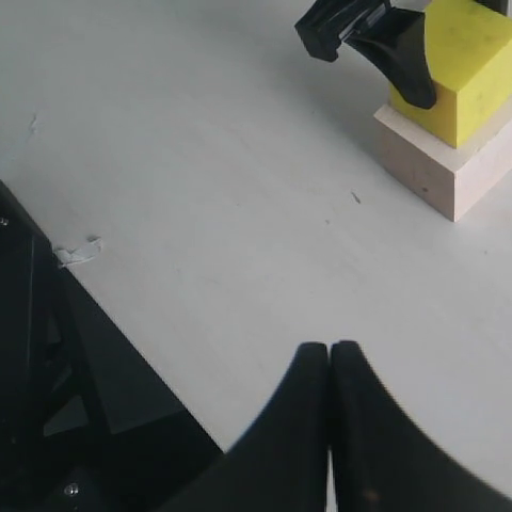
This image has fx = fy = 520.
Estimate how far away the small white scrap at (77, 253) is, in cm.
47.4
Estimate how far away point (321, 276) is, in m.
0.426
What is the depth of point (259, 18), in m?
0.562
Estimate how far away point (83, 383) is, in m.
0.556
